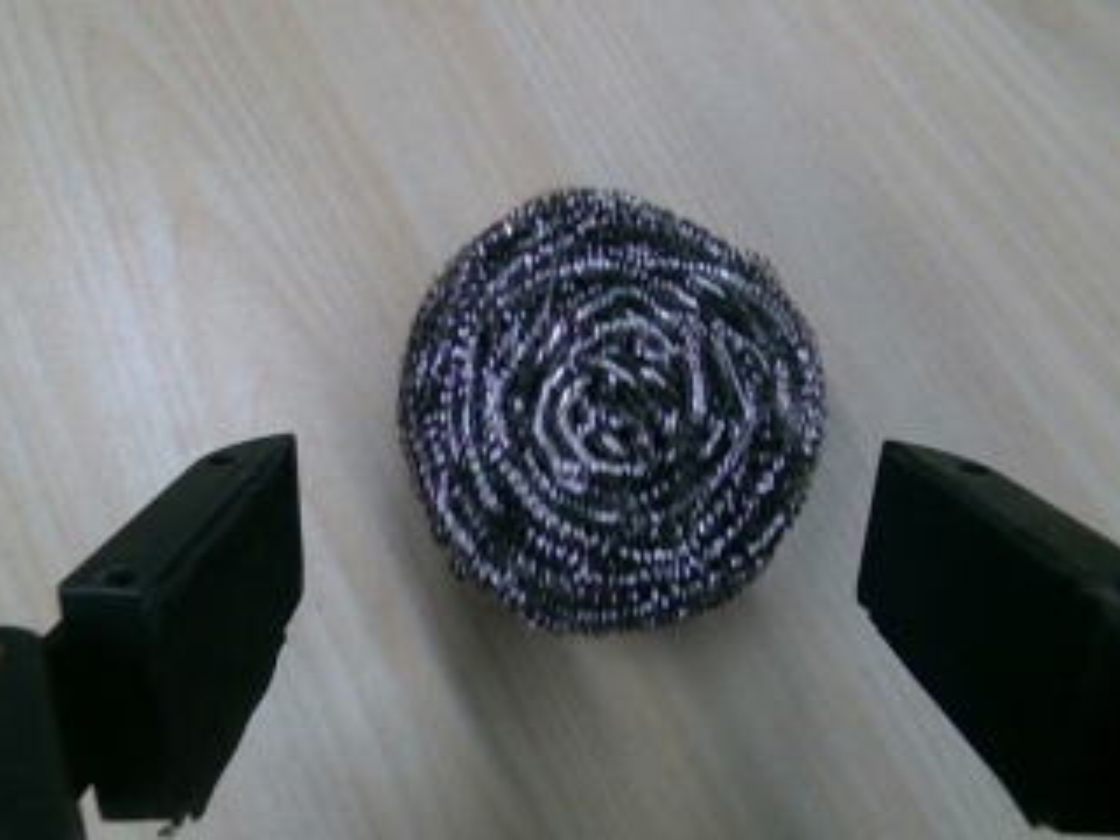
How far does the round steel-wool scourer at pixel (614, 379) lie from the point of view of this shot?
Around 9.7 cm.
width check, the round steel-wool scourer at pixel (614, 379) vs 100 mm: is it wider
no
